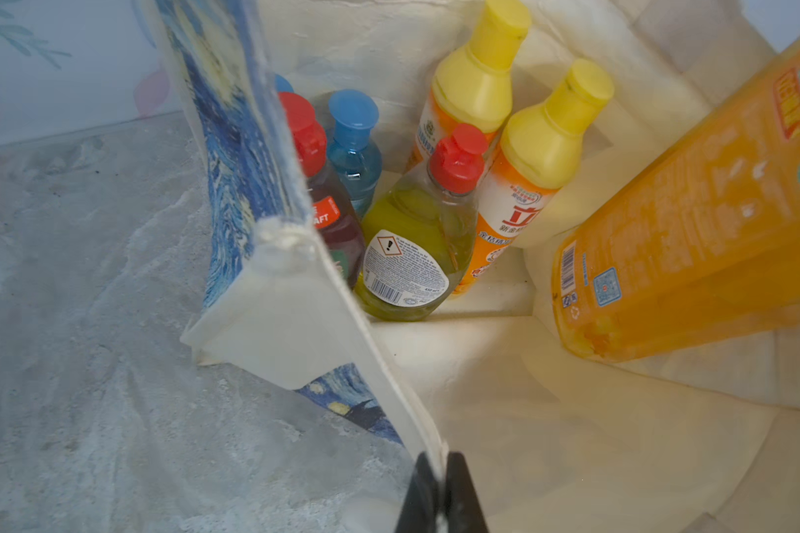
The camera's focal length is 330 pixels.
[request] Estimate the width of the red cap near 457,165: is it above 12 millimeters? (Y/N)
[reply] Y
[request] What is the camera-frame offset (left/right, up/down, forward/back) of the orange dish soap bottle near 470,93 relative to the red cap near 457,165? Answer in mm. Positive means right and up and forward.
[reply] (9, 46, 17)
